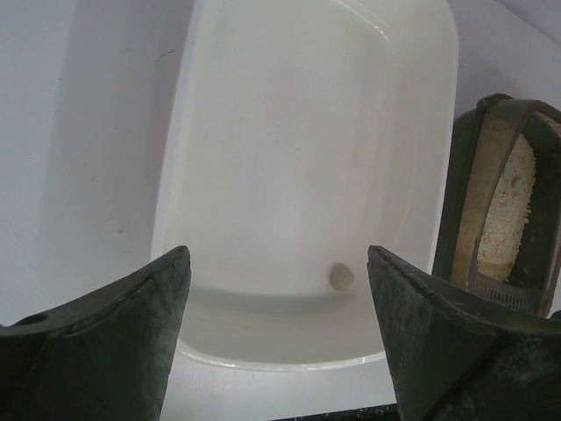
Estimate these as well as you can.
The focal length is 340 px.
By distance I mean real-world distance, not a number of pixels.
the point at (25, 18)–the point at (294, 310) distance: 40 centimetres
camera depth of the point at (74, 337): 7 centimetres
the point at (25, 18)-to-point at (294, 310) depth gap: 12 centimetres
